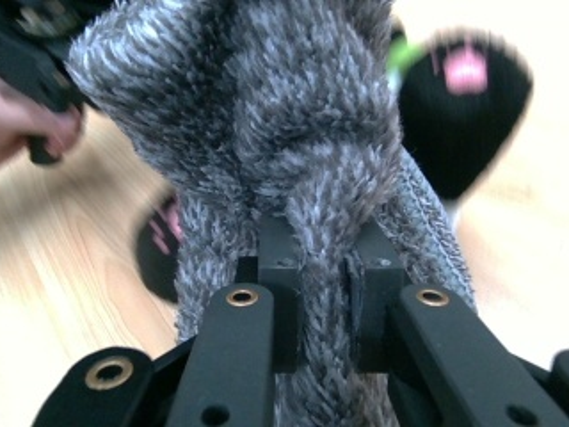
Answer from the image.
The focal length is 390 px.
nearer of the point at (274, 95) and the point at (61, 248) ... the point at (274, 95)
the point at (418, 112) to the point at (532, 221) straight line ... 5.0 in
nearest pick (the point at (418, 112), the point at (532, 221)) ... the point at (418, 112)
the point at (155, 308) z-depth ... 9.8 in
